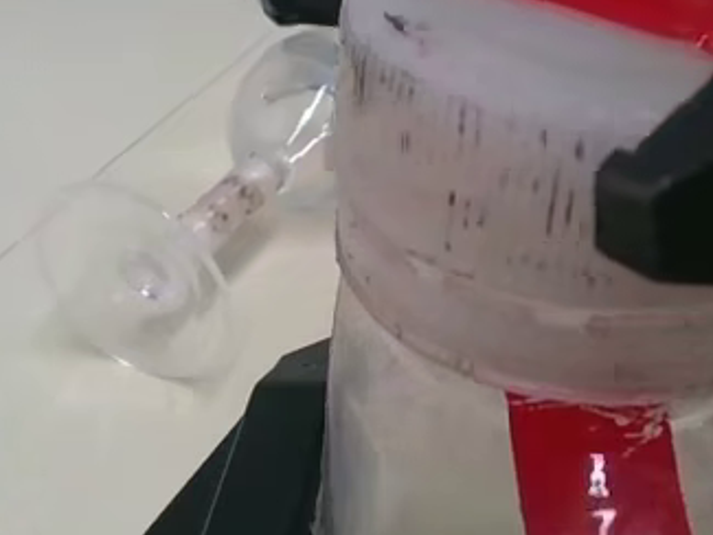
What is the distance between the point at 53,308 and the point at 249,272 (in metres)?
0.069

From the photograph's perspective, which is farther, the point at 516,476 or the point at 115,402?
the point at 115,402

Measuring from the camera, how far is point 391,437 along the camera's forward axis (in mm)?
63

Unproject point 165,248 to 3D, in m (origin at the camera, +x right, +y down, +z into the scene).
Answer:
(-0.069, -0.007, 0.340)

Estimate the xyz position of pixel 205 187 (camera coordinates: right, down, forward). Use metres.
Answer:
(-0.063, -0.034, 0.393)

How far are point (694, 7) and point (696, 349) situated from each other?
2.2 centimetres

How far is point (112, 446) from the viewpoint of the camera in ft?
0.894

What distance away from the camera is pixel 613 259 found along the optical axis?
0.164ft

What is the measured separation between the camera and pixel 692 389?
58 millimetres

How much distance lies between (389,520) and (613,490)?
0.015 metres

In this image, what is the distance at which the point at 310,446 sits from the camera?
0.226 ft

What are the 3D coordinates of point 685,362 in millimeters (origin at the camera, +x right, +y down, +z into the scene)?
(22, 6, 55)

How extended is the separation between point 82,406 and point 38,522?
4.6cm

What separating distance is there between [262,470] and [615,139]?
36mm

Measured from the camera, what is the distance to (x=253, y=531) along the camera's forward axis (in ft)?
0.205

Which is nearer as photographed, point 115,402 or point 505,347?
point 505,347

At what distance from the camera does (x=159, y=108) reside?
47.9 cm

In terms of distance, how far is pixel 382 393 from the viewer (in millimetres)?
64

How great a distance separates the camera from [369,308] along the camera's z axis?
0.065 metres
